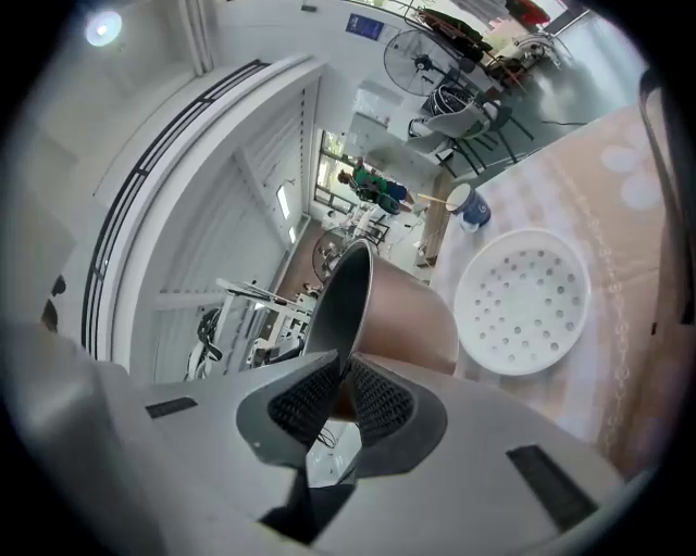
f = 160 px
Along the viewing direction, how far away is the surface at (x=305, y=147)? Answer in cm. Around 251.1 centimeters.
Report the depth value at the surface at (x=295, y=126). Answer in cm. About 192.7 centimeters.
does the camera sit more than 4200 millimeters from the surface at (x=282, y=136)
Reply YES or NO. NO
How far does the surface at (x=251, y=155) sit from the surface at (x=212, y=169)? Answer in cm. Somewhere around 42.4 centimeters.
